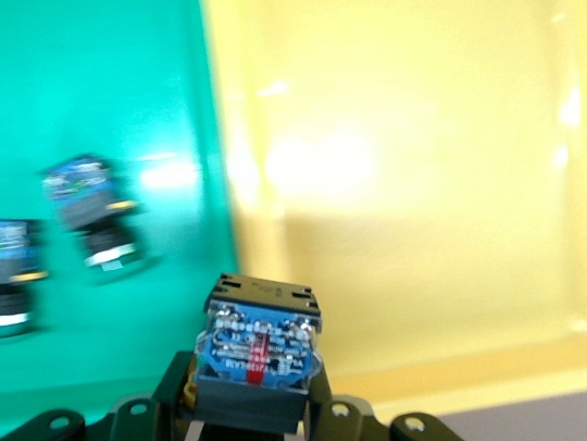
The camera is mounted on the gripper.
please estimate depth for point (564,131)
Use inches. 11.7 in
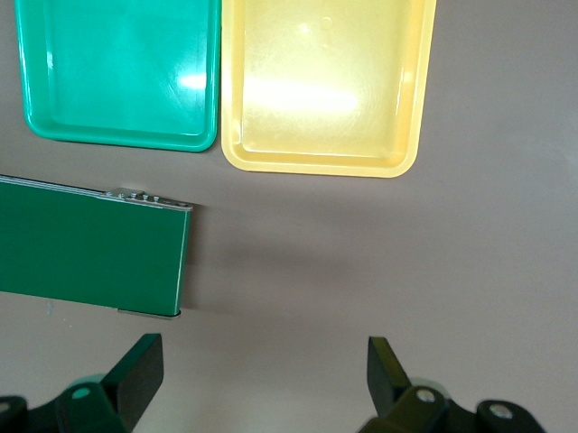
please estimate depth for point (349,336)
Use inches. 22.3 in
